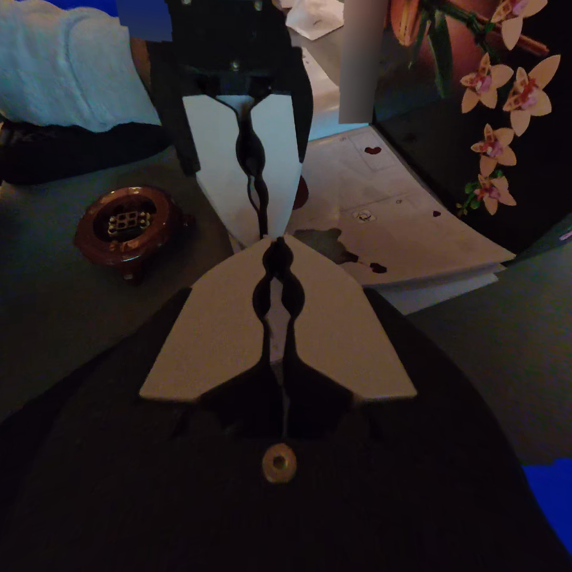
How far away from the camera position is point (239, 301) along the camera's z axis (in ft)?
0.29

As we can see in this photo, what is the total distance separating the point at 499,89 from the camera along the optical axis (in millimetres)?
165

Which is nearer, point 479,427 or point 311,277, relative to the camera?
point 479,427

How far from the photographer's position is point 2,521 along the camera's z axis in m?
0.14

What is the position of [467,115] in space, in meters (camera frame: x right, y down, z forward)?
(0.124, -0.118, 0.192)

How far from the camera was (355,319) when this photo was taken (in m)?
0.08

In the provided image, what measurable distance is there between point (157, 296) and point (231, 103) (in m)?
0.14

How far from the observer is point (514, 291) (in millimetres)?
208

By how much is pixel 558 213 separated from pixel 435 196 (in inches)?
3.79

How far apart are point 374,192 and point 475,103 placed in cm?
9.2

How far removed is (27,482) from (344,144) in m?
0.31

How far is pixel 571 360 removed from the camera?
0.613 ft

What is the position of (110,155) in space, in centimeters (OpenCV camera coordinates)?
(-17.5, -13.0, 27.4)

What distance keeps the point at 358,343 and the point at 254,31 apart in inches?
7.00

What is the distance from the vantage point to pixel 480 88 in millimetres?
176

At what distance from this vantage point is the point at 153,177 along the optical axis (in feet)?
0.89

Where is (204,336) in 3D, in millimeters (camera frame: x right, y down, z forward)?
(-22, 13, 79)

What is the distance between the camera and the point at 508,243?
202mm

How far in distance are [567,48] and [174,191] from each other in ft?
0.90
